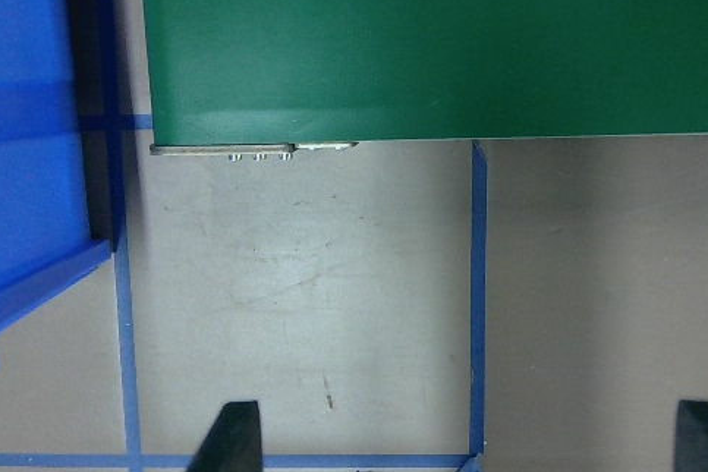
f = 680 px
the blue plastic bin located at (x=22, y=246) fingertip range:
312 mm
